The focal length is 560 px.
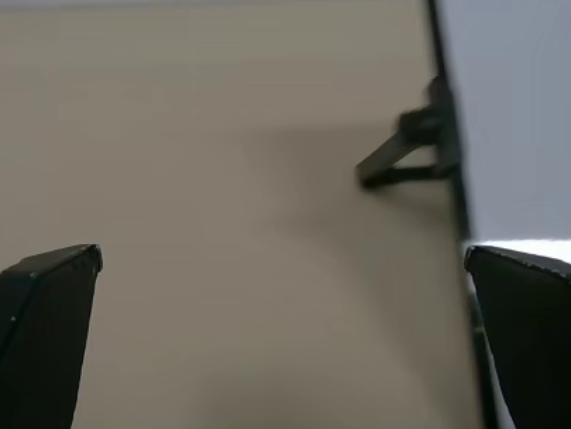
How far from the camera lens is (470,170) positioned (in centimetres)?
19.1

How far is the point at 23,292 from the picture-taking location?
69mm

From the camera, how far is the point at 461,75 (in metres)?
0.201

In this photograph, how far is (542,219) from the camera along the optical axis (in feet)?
0.608

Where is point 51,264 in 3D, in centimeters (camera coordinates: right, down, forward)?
(-3.5, 0.7, 8.0)

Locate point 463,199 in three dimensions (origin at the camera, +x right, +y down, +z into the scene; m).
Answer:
(0.061, -0.005, 0.197)

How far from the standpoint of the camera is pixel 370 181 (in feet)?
1.044

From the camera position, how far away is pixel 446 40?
0.209 meters

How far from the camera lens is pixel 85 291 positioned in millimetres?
93

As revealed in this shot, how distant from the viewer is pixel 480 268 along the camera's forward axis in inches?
4.06

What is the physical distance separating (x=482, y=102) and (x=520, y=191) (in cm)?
3.4

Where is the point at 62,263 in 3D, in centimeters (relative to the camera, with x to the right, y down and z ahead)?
(-3.4, 0.7, 8.2)

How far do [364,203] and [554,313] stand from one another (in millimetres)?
225

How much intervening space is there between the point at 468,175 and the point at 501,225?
2.2 cm

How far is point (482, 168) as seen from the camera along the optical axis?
0.191m
